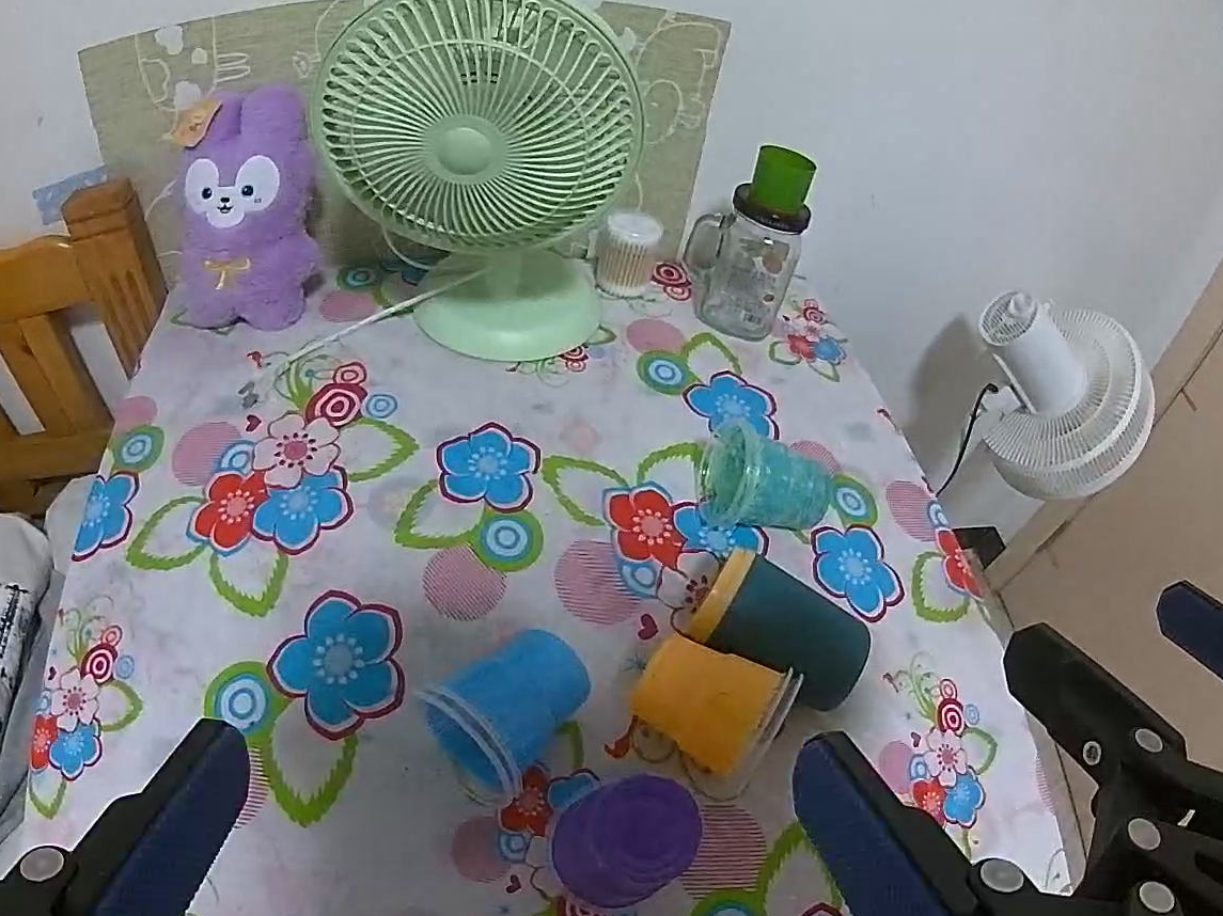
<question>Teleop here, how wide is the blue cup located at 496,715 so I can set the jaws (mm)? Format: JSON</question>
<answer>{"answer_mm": 58}</answer>
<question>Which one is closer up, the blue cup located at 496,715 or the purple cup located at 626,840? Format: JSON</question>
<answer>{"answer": "purple cup"}</answer>
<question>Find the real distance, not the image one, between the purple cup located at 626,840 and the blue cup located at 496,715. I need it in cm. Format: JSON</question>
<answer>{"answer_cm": 8.7}</answer>
